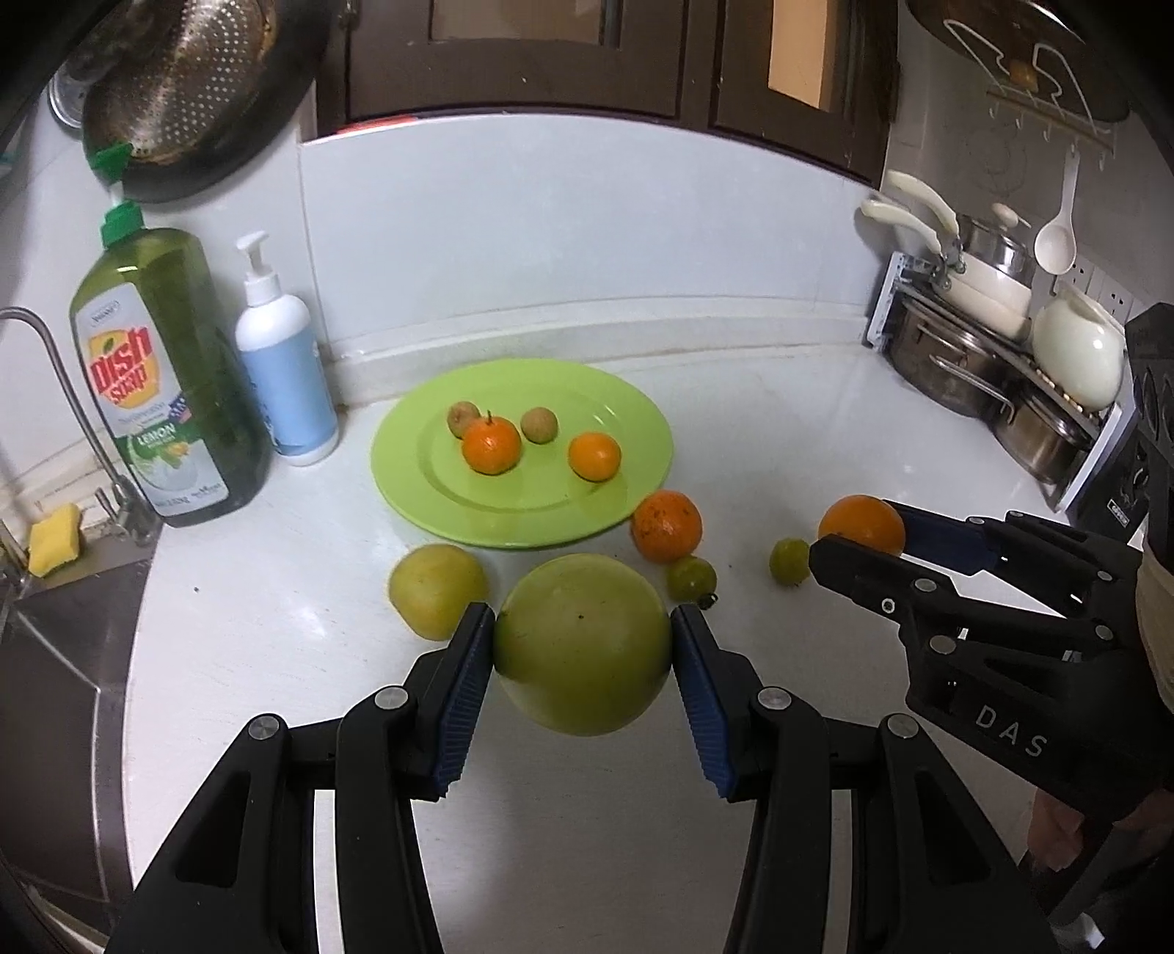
- distance from the green bottle at (213, 452) to the large round pale-green fruit at (580, 634) (cm): 30.2
- required jaw opening for the large round pale-green fruit at (580, 634) (cm): 4.3
- the large round pale-green fruit at (580, 634) z-depth (cm): 9.6
